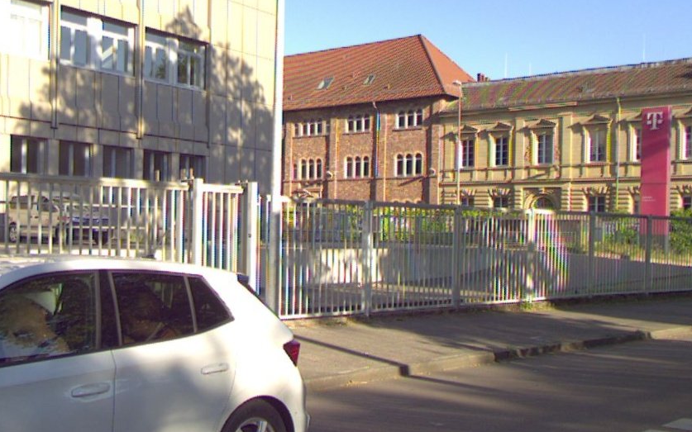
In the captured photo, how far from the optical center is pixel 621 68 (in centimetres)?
6167

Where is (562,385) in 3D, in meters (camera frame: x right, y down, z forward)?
(2.20, 1.72, 9.28)

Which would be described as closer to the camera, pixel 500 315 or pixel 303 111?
pixel 500 315

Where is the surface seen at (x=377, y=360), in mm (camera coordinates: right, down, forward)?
(334, 1636, 9874)

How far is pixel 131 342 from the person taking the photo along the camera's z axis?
4.67 meters

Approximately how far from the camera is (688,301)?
66.2 ft

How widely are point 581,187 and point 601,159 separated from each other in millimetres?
2153

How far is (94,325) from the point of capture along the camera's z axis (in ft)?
13.2

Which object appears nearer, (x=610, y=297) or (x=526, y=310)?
(x=526, y=310)

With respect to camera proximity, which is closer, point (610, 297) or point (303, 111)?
point (610, 297)

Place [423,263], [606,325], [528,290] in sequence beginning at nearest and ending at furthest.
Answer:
1. [606,325]
2. [528,290]
3. [423,263]

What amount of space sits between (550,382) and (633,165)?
5055cm

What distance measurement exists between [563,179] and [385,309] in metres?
47.2

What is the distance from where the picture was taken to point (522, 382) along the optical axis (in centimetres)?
933

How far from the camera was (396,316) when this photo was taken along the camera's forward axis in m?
14.0

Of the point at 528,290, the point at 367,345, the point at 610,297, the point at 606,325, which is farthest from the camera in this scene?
the point at 610,297

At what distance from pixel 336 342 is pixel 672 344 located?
5.38 m

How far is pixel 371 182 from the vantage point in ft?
221

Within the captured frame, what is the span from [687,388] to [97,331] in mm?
7181

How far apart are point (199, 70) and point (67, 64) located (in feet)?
27.3

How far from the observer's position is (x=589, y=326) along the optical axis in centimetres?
1445

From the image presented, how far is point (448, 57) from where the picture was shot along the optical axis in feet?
232

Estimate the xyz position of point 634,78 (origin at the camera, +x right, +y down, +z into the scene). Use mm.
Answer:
(18262, -8577, 59016)
